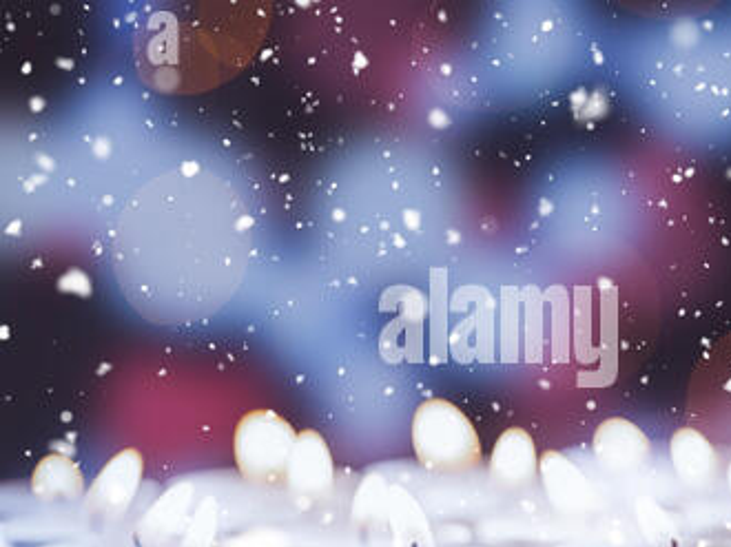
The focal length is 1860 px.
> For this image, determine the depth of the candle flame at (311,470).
41.0 centimeters.
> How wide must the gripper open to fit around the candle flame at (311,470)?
1.0 centimeters.
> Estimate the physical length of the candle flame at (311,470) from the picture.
1.7 centimeters.
